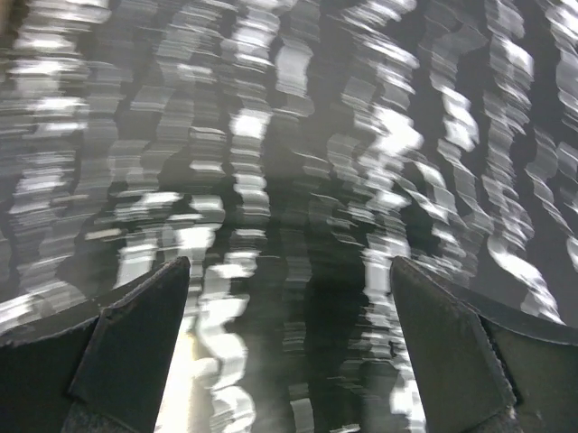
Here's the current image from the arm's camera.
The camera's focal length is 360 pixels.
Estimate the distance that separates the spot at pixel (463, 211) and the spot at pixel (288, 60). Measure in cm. It's about 20.8 centimetres.
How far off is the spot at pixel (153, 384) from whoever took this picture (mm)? Depth: 112 millimetres.
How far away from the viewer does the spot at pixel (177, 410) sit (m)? Roughly 0.252 metres.
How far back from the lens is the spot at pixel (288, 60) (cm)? 33.3 centimetres from the camera.
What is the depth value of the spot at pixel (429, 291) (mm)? 108 millimetres or so.
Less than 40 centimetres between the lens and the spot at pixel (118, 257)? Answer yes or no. Yes
